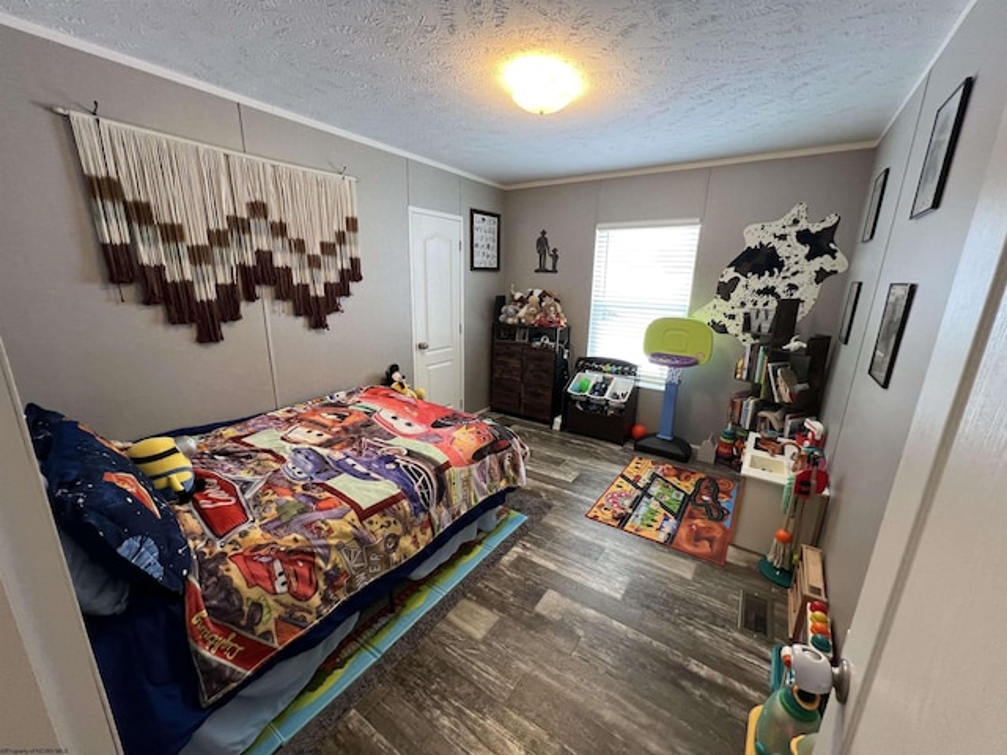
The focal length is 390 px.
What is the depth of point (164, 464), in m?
1.64
